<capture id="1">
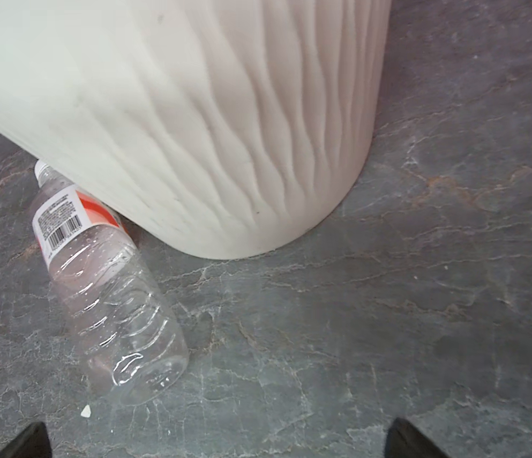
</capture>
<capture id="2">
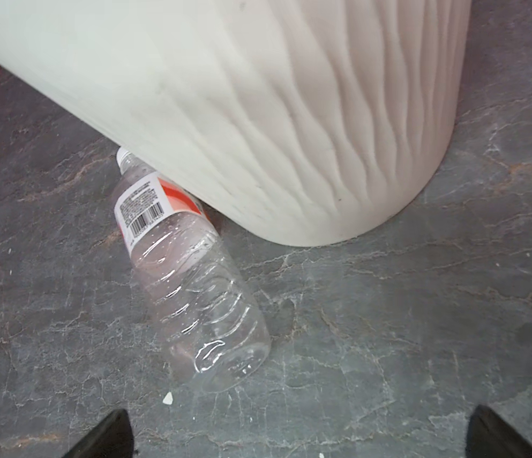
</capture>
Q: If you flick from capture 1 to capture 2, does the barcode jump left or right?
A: right
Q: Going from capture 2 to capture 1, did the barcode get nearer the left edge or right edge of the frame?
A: left edge
